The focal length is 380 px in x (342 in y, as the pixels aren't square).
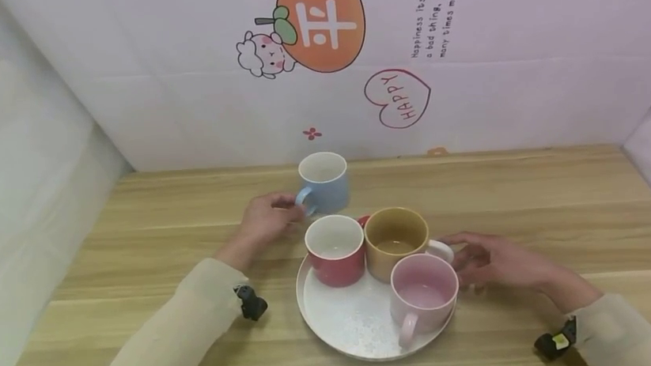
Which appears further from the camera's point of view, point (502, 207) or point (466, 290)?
point (502, 207)

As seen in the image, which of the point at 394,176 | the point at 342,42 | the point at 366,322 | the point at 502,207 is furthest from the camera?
the point at 394,176

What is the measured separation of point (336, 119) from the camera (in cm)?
68.4

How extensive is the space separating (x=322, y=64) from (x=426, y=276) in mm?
384

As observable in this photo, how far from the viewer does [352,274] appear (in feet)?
1.781

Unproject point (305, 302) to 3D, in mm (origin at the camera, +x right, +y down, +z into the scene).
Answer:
(-28, 190, 540)

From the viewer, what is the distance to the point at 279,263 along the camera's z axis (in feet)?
1.979

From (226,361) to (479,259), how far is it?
15.18 inches

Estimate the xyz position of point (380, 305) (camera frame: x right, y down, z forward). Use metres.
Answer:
(0.078, 0.194, 0.529)

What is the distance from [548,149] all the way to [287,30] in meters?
0.565

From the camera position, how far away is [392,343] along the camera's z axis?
18.95 inches

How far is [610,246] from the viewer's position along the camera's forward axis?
1.847ft

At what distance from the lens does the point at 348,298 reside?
0.542 metres

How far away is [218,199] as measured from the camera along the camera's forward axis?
0.715 meters

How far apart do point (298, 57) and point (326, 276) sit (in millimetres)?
368

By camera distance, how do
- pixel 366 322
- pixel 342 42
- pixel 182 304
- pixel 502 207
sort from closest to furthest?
pixel 182 304 < pixel 366 322 < pixel 342 42 < pixel 502 207

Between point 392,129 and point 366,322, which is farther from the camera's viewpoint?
point 392,129

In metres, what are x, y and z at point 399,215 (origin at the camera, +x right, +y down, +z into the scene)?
(0.101, 0.049, 0.503)

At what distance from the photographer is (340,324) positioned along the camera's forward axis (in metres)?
0.507

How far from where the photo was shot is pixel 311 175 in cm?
62.7

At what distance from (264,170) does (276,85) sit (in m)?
0.224

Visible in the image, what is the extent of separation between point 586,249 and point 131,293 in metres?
0.707
